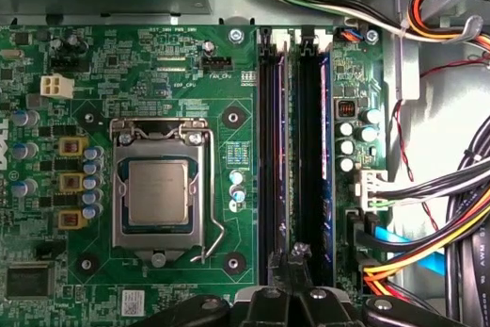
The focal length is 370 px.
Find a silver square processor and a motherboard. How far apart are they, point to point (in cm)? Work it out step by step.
Silver square processor: pixel (157, 183), depth ≈ 18.7 cm
Motherboard: pixel (145, 159), depth ≈ 18.8 cm
Gap across the image ≈ 1.3 cm
Depth gap = 18.8 - 18.7 = 0.1 cm
Total distance = √(gap across the image² + depth gap²) = √(1.3² + 0.1²) = 1.3 cm
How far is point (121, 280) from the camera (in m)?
0.189
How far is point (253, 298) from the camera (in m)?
0.099
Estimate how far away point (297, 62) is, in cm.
19.3
